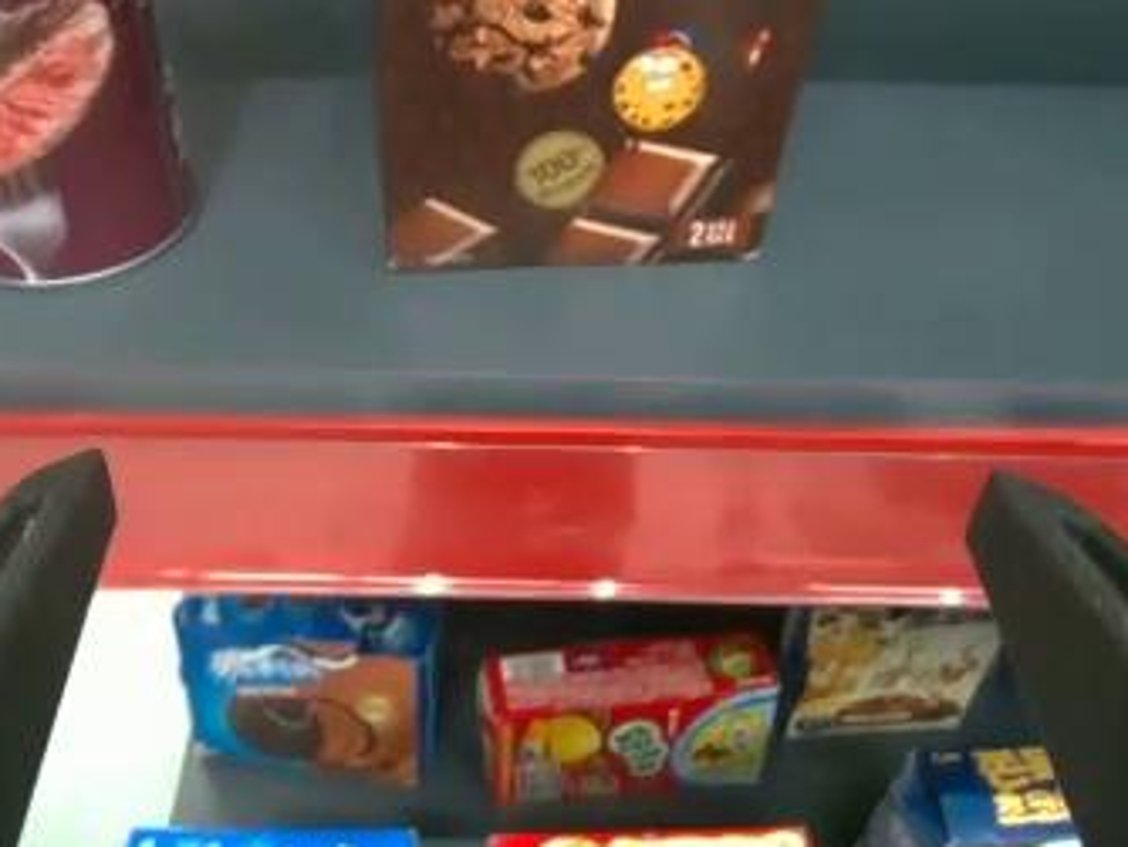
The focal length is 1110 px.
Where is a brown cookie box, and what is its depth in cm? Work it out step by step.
Pixel: (592, 62)
Edges: (379, 106), (791, 106)
Size in the image = 791 - 379 = 412 px
True size ~ 8.6 cm
Distance from the camera = focal length * true size / size in the image = 1110 * 8.6 / 412 = 23.2 cm
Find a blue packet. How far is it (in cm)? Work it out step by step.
Pixel: (305, 669)
Edges: (188, 686), (431, 694)
Size in the image = sqrt((431 - 188)**2 + (694 - 686)**2) = 243 px
True size ~ 13.1 cm
Distance from the camera = focal length * true size / size in the image = 1110 * 13.1 / 243 = 59.8 cm
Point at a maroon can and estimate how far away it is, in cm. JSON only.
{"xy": [5, 25], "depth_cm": 21.0}
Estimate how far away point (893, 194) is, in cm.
27.6
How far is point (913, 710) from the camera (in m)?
0.62
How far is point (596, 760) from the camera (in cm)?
58.6
